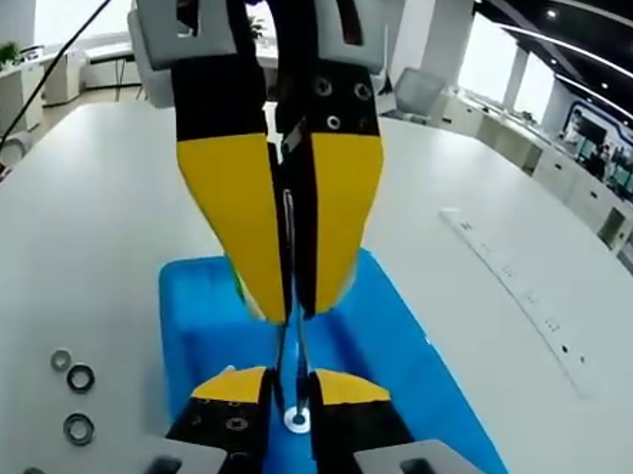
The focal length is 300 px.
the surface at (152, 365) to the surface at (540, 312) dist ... 357 millimetres
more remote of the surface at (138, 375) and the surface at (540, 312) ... the surface at (540, 312)
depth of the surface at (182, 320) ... 155 millimetres
